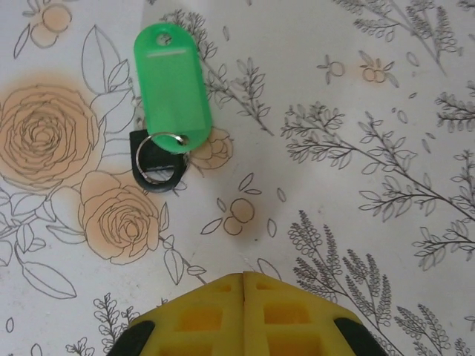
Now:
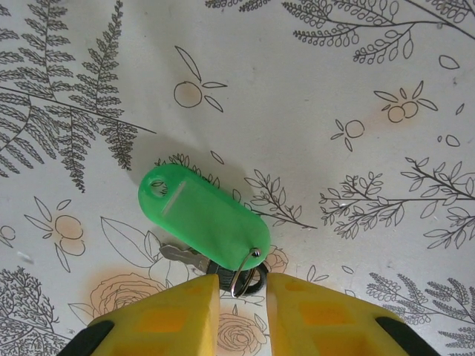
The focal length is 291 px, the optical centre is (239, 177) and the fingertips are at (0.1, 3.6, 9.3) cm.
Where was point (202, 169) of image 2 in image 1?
[209, 35]
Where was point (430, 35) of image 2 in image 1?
[405, 36]
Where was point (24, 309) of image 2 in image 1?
out of view
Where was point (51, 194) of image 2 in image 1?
out of view
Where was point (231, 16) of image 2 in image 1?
out of view
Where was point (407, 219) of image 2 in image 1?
[350, 168]
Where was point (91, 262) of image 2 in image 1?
[45, 60]
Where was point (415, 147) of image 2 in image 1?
[375, 107]
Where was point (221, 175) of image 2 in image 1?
[221, 47]
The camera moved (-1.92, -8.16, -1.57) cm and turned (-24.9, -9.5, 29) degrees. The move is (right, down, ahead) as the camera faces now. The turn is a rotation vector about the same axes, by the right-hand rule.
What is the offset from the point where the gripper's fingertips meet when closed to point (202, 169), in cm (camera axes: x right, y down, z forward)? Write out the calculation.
Same point in image 1: (209, 35)
Lens distortion: small
Corrected for the turn = (209, 35) rotated by (24.9, 9.5, -29) degrees = (127, -127)
Disparity in y = -127 - 169 = -296 px
Pixels from centre = -127 - 177 = -304 px
Depth = (focal length · move down - pixels from centre · move ahead) / disparity = (291 · (-8.16) - (-304) · (-1.57)) / (-296) = (-2374.56 - 477.28) / (-296) = -2851.84 / (-296) = 9.6 cm
Right of the camera = (x - centre x) · depth / focal length = (202 - 239) · 9.6 / 291 = -1.2 cm
Down from the camera = (y - centre y) · depth / focal length = (169 - 177) · 9.6 / 291 = -0.3 cm
Offset = (right, down, depth) - fingertips = (-1.2, -0.3, 9.6) - (0.1, 3.6, 9.3) = (-1.3, -3.9, 0.3) cm
Between the fingers? no
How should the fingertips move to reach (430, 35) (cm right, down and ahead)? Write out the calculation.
Same point in image 1: (405, 36)
Lens distortion: small
Corrected for the turn = (405, 36) rotated by (24.9, 9.5, -29) degrees = (390, -365)
Disparity in y = -365 - 35 = -400 px
Pixels from centre = -365 - 177 = -542 px
Depth = (focal length · move down - pixels from centre · move ahead) / disparity = (291 · (-8.16) - (-542) · (-1.57)) / (-400) = (-2374.56 - 850.94) / (-400) = -3225.5 / (-400) = 8.1 cm
Right of the camera = (x - centre x) · depth / focal length = (430 - 239) · 8.1 / 291 = 5.3 cm
Down from the camera = (y - centre y) · depth / focal length = (35 - 177) · 8.1 / 291 = -4.0 cm
Offset = (right, down, depth) - fingertips = (5.3, -4.0, 8.1) - (0.1, 3.6, 9.3) = (5.2, -7.6, -1.2) cm
Between the fingers? no
